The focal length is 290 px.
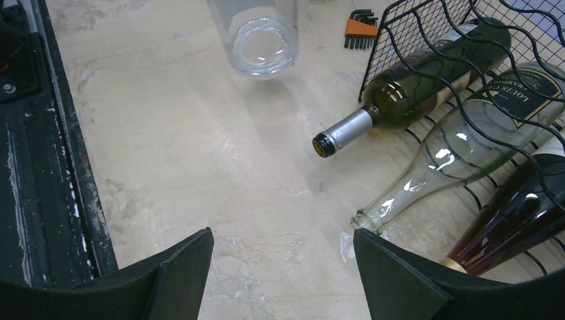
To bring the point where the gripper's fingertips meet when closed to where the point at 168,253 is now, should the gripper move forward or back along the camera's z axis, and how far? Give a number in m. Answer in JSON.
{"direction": "back", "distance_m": 0.042}

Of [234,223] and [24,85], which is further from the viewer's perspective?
[24,85]

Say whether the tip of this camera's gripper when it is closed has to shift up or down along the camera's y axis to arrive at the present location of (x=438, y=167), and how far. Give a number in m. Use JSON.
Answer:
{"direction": "up", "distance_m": 0.032}

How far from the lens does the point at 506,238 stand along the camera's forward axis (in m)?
0.280

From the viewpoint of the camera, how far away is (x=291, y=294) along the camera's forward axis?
1.035ft

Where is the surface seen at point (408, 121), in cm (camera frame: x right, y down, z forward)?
(14.1, -4.9, 33.7)

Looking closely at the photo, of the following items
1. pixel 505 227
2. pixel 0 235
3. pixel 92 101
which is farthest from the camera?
pixel 92 101

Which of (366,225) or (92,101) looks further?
(92,101)

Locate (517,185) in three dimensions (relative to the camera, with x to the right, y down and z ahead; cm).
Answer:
(24.3, 2.3, 30.2)

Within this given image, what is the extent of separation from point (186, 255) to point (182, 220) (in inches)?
10.36

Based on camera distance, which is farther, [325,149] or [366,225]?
[325,149]

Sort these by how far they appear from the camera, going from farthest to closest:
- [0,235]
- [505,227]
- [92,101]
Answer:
[92,101], [0,235], [505,227]

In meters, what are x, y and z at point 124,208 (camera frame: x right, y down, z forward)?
(-0.204, 0.056, 0.358)

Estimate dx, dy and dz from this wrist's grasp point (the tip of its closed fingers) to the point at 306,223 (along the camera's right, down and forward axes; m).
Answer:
(0.025, 0.036, 0.200)

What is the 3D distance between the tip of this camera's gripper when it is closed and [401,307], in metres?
0.069

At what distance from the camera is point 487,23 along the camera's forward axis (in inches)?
13.79

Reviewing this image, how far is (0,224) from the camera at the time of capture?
13.53 inches

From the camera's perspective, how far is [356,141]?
1.272 ft

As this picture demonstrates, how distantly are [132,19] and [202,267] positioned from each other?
0.515 meters

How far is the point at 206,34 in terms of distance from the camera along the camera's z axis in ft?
1.538

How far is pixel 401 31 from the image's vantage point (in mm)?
456

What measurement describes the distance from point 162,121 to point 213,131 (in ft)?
0.252

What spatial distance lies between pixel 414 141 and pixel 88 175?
433mm

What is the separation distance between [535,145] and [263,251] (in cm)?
34.3

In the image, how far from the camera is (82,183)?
37.1 cm

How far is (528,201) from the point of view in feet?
0.942

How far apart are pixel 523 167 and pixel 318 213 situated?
231 millimetres
